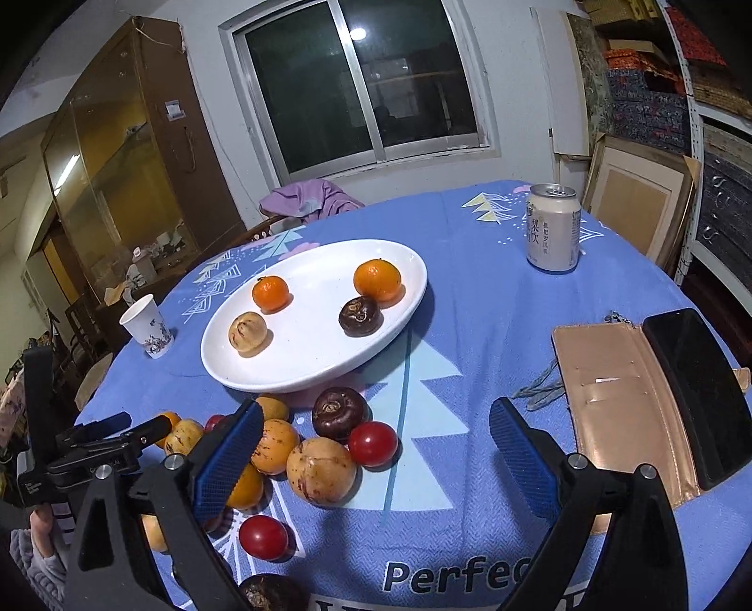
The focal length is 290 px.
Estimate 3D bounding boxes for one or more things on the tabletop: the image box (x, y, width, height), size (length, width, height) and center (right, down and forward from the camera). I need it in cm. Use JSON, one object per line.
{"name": "red cherry tomato", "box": [238, 515, 51, 46], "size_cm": [3.1, 2.6, 2.7], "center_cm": [-6.5, 14.0, 12.2]}
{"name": "red cherry tomato", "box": [348, 422, 51, 45], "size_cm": [2.9, 2.2, 2.6], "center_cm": [0.0, 8.9, 16.5]}

